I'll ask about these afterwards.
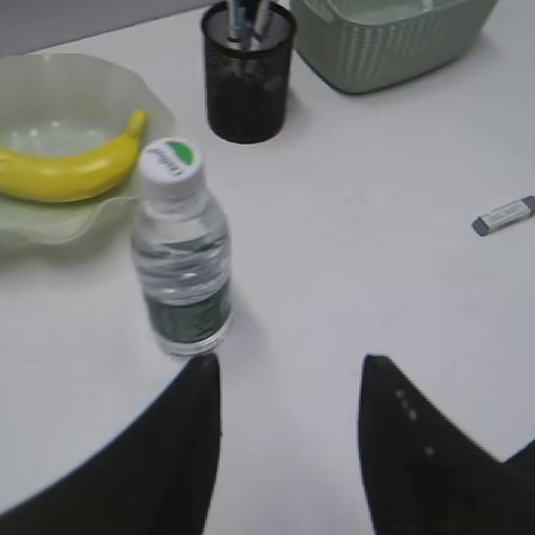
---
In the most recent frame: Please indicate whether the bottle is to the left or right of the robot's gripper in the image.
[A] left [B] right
A
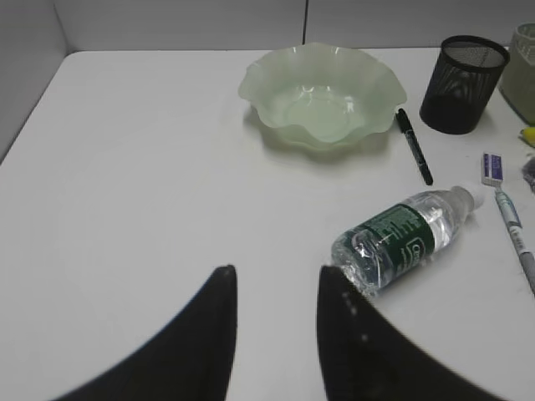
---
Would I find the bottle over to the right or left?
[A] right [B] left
A
